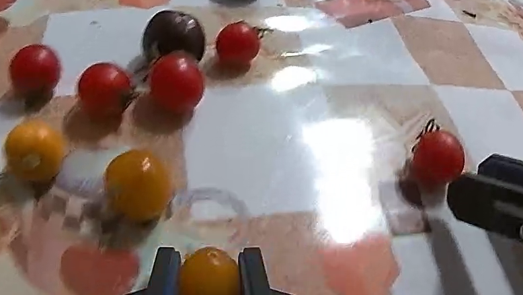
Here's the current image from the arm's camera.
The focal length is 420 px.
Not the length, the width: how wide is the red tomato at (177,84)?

0.021m

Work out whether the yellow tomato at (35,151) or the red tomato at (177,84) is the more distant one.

the red tomato

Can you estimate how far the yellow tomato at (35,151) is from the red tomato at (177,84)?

0.058m

